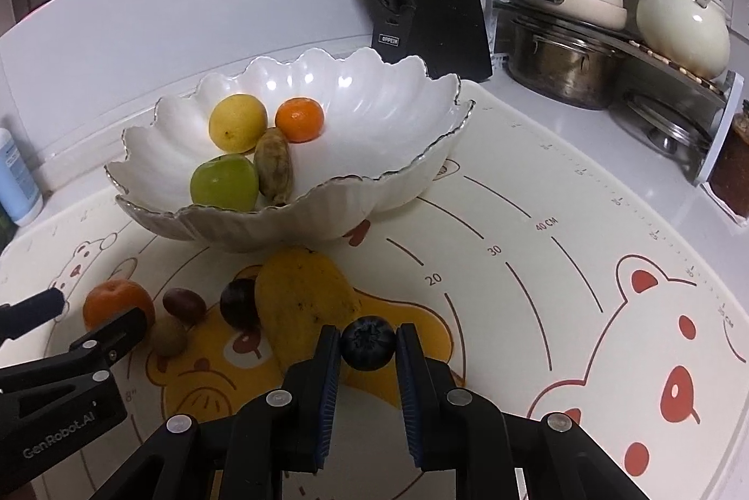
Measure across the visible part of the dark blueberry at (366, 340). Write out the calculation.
Actual size ~ 2.0 cm
Endpoints: (356, 320), (380, 368)
Size in the image = sqrt((380 - 356)**2 + (368 - 320)**2) = 54 px
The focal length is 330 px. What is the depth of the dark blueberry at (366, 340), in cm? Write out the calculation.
Depth = focal length * actual size / size in the image = 330 * 2.0 / 54 = 12.2 cm
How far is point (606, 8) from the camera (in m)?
0.28
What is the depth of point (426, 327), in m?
0.17
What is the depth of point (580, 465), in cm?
4.8
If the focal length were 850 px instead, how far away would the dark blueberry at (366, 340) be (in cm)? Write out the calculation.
Depth = focal length * actual size / size in the image = 850 * 2.0 / 54 = 31.5 cm
